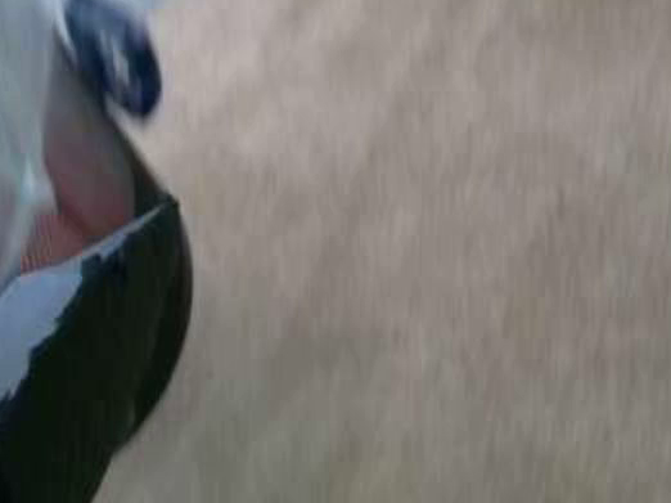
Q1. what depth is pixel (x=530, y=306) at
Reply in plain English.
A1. Close to 17.1 in.

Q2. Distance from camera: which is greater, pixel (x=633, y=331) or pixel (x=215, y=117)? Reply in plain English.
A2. Probably pixel (x=215, y=117).

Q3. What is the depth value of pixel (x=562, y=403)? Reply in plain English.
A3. Pixel (x=562, y=403) sits about 15.3 in away.

